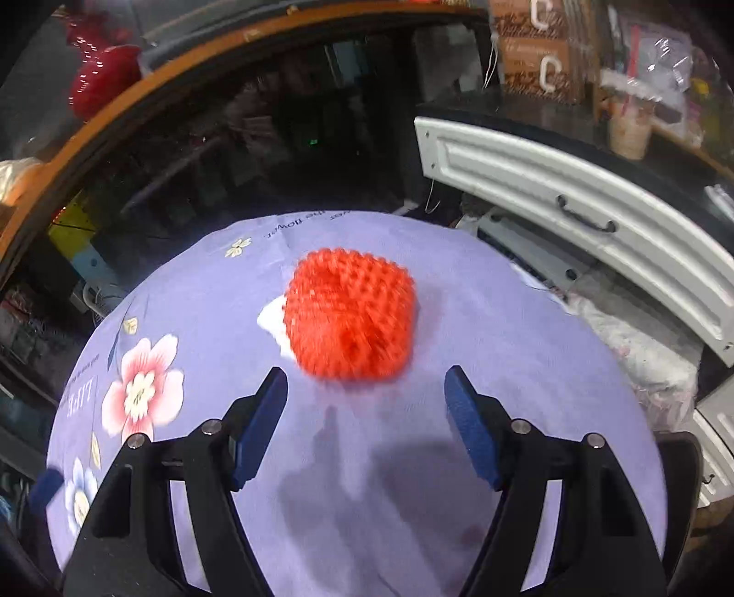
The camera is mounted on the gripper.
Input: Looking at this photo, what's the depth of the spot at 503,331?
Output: Approximately 16.9 centimeters
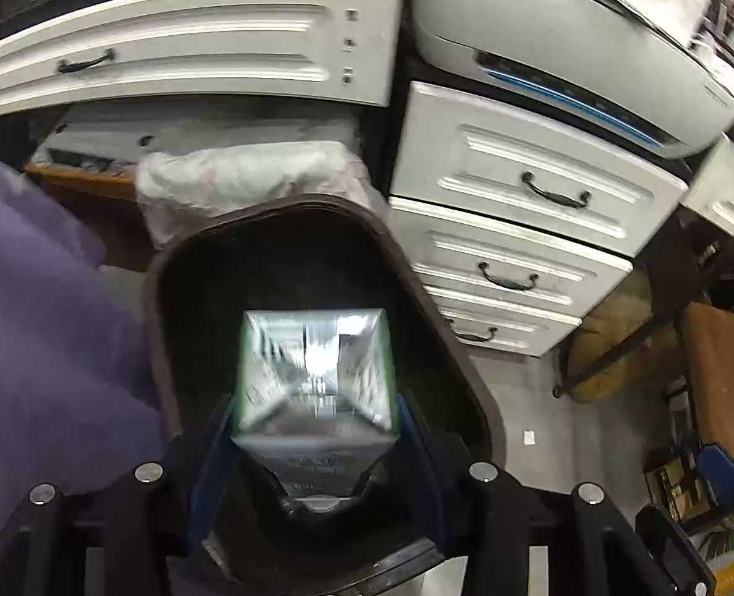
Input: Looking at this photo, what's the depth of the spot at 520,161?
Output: Approximately 42.6 centimeters
